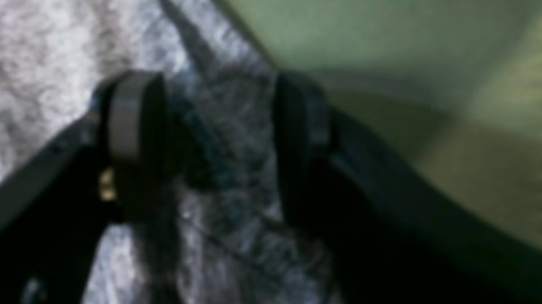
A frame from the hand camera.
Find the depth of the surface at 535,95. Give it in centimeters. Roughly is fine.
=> 12
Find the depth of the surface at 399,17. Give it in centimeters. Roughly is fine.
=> 12
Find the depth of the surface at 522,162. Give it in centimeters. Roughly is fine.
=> 12
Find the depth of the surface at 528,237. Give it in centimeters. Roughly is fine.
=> 12
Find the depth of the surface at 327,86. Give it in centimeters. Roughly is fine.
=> 12
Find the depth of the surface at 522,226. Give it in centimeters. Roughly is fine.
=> 12
